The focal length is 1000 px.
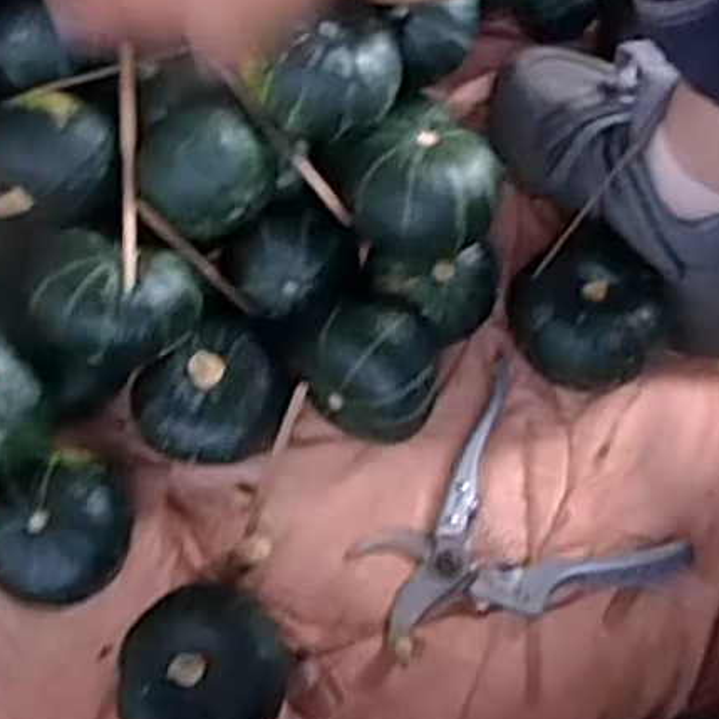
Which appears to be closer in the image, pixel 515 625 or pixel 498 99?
pixel 515 625

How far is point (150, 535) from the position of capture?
64.1cm

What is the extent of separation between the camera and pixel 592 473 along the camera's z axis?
2.132 ft

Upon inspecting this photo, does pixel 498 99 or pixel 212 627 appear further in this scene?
pixel 498 99

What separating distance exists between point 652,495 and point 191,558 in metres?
0.288

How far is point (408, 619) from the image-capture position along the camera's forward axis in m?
0.623

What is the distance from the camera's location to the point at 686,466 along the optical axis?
64.8 cm

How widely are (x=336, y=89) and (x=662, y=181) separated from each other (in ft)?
0.677

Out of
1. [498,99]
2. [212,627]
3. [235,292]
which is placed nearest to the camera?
[212,627]

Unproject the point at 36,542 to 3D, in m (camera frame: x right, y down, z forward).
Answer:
(-0.184, 0.102, 0.588)

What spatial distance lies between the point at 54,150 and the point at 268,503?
254mm

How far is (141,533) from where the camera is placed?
25.26 inches

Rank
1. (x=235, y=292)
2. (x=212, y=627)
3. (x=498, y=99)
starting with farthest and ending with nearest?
1. (x=498, y=99)
2. (x=235, y=292)
3. (x=212, y=627)

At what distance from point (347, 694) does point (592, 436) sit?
21.8 centimetres

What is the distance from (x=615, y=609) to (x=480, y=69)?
0.416 metres

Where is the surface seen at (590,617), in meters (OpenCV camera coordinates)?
(0.136, 0.150, 0.617)

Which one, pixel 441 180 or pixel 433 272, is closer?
pixel 441 180

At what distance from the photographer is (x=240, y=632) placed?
1.909 feet

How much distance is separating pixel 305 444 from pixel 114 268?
171 millimetres

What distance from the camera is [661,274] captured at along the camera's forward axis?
2.094ft

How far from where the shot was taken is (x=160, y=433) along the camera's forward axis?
0.628m

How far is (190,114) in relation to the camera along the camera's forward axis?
577 millimetres

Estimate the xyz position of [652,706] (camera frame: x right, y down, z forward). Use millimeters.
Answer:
(167, 195, 605)
